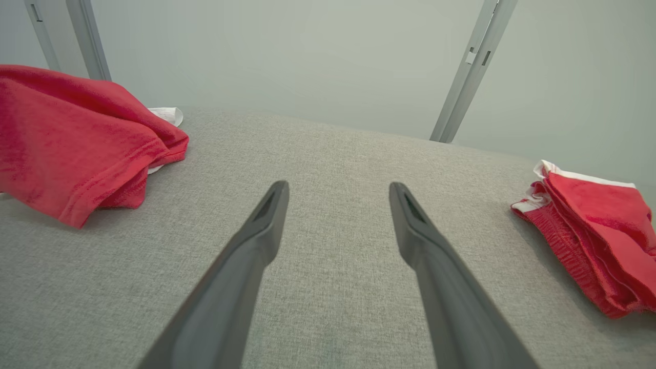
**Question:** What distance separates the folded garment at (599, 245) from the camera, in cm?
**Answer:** The camera is 19.6 cm from the folded garment at (599, 245).

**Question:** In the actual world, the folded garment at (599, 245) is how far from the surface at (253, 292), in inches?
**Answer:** ~10.9 in

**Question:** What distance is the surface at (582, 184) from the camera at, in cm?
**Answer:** Looks like 24.0 cm.

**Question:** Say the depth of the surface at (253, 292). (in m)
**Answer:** It's about 0.072 m away.

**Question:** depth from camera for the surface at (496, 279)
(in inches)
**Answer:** 8.2 in from the camera.

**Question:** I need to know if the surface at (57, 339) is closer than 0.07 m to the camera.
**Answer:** no

